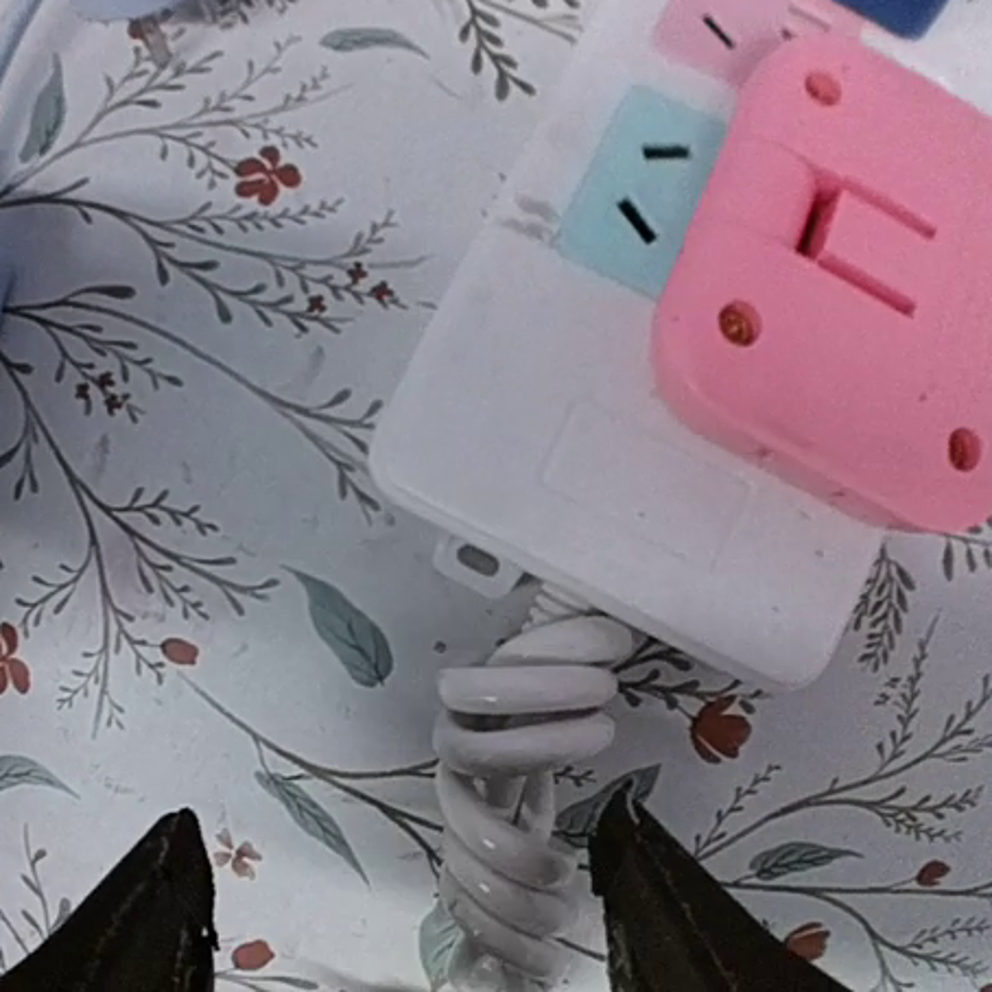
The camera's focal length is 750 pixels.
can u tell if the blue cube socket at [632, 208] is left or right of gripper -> Right, as far as I can tell.
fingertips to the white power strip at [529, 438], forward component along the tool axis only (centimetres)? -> Close to 3.4 centimetres.
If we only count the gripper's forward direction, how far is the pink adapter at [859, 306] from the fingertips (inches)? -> 0.8 inches from the fingertips.
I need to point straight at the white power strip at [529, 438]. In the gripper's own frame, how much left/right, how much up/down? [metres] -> It's 0.019 metres right and 0.046 metres up.
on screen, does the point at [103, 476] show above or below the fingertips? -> The point at [103, 476] appears above the fingertips in the picture.
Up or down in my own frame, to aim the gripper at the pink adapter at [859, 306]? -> It's up.
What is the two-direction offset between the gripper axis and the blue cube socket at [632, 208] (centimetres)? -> Move 3.5 centimetres right and 7.8 centimetres up.
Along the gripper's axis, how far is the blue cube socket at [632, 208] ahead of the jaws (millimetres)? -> 48 millimetres more.
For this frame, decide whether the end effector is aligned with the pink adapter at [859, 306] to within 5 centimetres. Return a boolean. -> False
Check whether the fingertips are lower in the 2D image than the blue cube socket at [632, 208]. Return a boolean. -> True.
